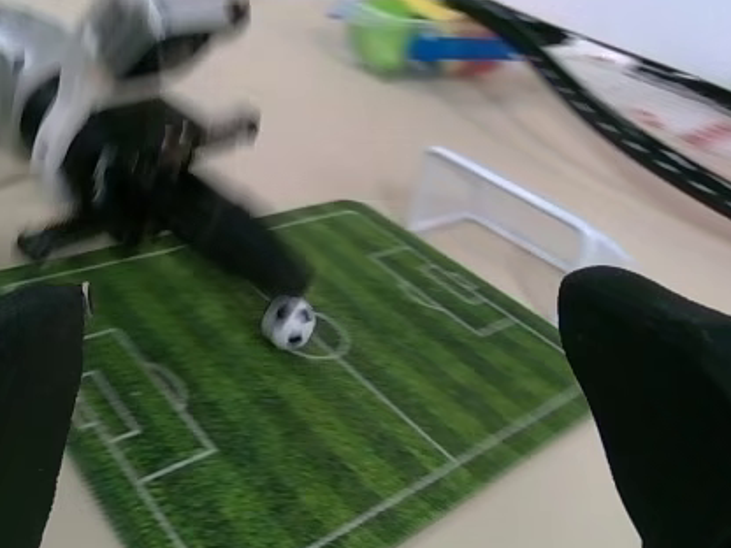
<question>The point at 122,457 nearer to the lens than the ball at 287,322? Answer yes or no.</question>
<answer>yes</answer>
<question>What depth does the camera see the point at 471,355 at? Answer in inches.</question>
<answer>around 12.4 in</answer>
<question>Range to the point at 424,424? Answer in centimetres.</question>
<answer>around 27.1 cm</answer>
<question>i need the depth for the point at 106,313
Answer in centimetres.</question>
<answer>around 28.3 cm</answer>
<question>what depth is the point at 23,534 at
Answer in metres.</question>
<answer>around 0.074 m</answer>
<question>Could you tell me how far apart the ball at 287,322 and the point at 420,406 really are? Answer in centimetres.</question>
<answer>around 6.3 cm</answer>
